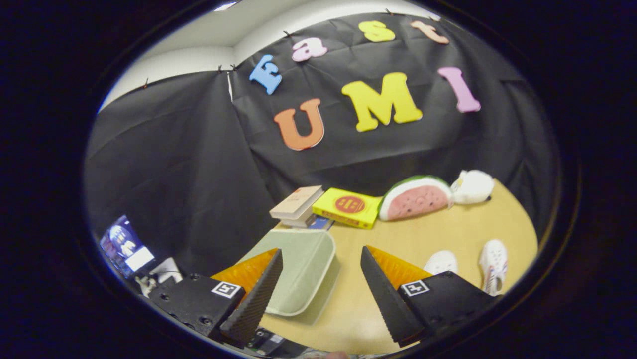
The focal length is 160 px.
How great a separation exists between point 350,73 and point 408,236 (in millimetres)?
896

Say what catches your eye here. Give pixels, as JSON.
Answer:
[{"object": "table", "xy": [463, 230]}, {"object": "storage box", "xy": [298, 271]}]

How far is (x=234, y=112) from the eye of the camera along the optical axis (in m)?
0.931

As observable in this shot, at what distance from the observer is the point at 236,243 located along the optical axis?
857 millimetres

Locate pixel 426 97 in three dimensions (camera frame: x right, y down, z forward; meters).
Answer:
(0.517, -0.491, 0.562)

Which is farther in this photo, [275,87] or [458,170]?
[275,87]

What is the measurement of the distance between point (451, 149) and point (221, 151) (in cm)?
134.4

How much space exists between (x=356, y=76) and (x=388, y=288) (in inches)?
36.68

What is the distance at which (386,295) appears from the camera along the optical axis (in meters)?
0.073

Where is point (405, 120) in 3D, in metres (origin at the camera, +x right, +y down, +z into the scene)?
(0.411, -0.356, 0.664)

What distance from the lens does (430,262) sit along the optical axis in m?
0.285

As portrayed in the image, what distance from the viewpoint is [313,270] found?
0.266m

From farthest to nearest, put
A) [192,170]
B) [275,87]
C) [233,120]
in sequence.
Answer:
[233,120]
[275,87]
[192,170]

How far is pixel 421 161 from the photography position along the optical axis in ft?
2.319

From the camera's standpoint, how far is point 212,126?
2.654ft

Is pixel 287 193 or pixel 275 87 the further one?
pixel 287 193

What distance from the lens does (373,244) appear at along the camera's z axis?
1.486 feet

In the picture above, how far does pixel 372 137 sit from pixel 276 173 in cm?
67.9
